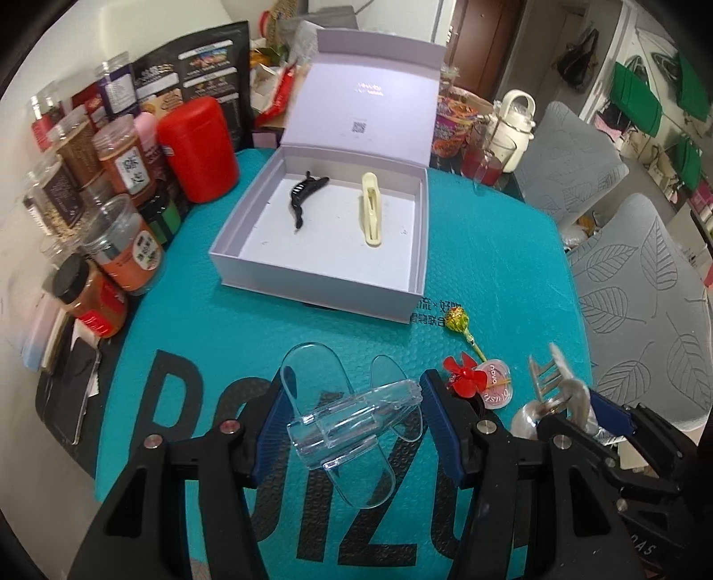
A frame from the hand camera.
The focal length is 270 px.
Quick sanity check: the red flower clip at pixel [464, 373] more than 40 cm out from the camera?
Nope.

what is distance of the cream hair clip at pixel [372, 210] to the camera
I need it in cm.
About 34.1 cm.

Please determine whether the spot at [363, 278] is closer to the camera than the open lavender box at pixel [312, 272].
Nope.

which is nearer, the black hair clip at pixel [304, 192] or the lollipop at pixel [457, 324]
The lollipop.

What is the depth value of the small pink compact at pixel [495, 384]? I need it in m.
About 0.255 m.

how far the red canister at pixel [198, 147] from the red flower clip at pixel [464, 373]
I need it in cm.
About 42.6 cm.

